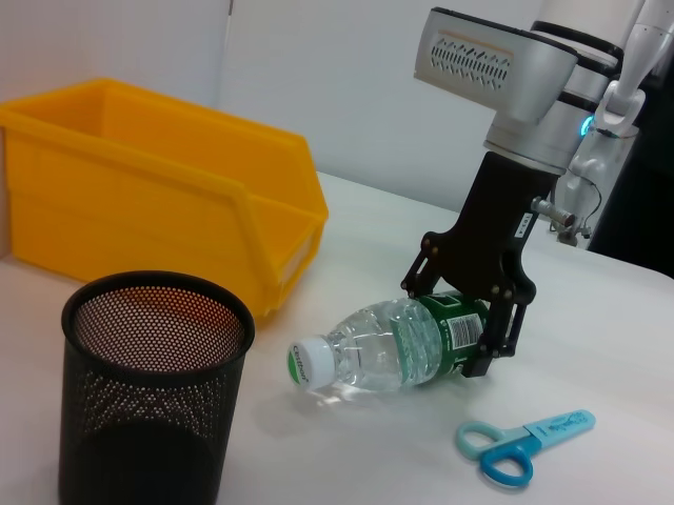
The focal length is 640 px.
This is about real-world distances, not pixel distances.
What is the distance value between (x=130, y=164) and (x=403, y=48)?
1.443ft

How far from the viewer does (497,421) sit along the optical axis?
0.44m

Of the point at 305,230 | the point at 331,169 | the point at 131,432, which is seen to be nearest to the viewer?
the point at 131,432

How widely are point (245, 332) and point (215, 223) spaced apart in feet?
0.47

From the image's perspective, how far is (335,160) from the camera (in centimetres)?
82.5

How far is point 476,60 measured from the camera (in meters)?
0.35

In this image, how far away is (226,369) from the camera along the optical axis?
27.2 cm

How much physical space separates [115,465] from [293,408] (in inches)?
5.74

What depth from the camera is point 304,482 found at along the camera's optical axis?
1.161 feet

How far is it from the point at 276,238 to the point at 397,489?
0.24 meters

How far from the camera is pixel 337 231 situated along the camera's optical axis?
65.8 cm

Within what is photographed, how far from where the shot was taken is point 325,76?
779 mm

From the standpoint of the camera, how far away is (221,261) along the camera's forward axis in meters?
0.43

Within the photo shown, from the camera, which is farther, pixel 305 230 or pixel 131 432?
pixel 305 230

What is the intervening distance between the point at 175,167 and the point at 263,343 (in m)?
0.14

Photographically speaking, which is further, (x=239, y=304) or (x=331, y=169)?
(x=331, y=169)

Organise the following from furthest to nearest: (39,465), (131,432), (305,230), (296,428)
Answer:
1. (305,230)
2. (296,428)
3. (39,465)
4. (131,432)

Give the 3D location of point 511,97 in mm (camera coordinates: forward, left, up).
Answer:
(341, -96, 84)

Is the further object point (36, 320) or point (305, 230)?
point (305, 230)

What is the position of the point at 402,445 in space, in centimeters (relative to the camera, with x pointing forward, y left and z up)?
(39.7, -4.5, -11.8)

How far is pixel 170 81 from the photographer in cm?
67.1

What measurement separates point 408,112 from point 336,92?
91mm

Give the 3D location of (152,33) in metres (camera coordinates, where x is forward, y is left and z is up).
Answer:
(0.602, 0.165, 0.207)
